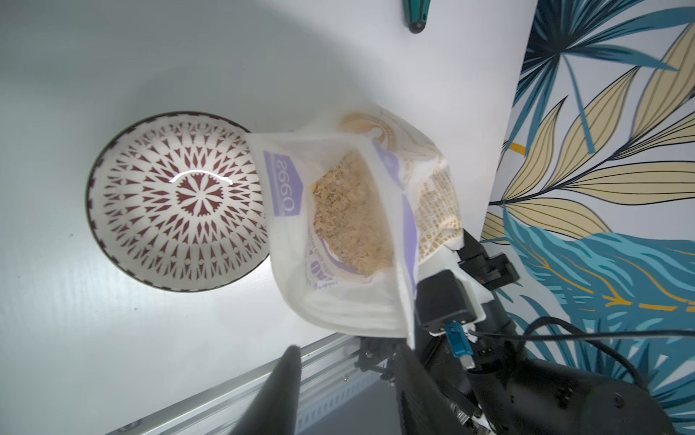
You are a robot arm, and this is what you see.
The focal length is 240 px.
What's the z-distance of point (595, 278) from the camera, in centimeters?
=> 46.7 cm
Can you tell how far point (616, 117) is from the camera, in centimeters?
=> 42.7 cm
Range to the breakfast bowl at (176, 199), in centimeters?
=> 18.9 cm
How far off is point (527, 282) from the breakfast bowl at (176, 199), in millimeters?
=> 683 mm
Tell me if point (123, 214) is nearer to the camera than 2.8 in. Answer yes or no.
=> no
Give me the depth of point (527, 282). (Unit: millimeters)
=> 562 mm
